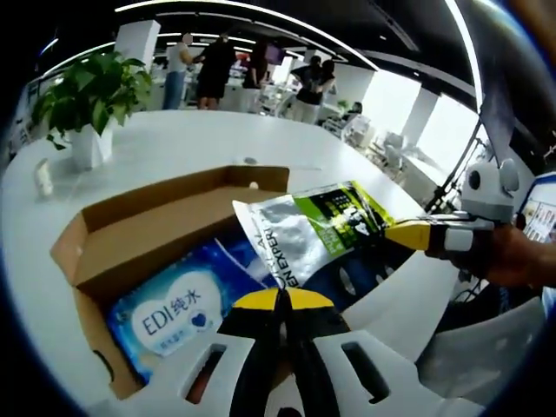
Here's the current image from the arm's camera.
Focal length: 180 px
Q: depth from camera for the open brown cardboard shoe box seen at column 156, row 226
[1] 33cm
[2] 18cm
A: [2] 18cm
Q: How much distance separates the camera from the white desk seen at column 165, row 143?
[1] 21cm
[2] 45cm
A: [2] 45cm
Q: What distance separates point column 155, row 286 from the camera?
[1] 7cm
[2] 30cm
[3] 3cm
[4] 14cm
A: [4] 14cm
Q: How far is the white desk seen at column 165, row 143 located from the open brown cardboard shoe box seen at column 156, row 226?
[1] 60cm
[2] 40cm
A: [2] 40cm
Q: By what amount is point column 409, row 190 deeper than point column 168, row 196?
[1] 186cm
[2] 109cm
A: [1] 186cm
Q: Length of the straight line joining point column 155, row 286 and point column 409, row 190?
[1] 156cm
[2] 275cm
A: [2] 275cm
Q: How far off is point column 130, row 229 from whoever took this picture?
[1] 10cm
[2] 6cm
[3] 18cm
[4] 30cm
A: [3] 18cm
